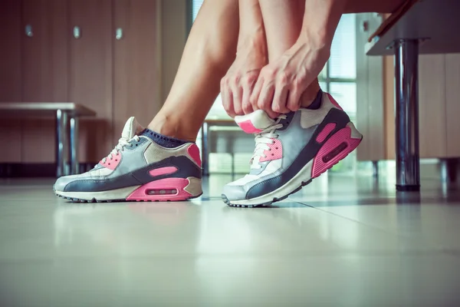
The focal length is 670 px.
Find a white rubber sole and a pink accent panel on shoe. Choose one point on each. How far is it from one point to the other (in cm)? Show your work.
White rubber sole: pixel (128, 191), depth: about 123.8 cm
Pink accent panel on shoe: pixel (162, 186), depth: about 124.7 cm
Difference across the image: about 6.2 cm
Depth difference = 124.7 - 123.8 = 0.9 cm
Straight-line distance = sqrt(difference across the image^2 + depth difference^2) = sqrt(6.2^2 + 0.9^2) = 6.3 cm
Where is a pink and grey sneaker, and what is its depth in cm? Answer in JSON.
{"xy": [138, 171], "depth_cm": 123.3}
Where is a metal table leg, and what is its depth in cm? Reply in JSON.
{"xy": [406, 114], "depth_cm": 153.2}
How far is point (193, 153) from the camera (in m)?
1.278
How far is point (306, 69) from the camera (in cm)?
107.0
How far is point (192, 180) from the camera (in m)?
1.263
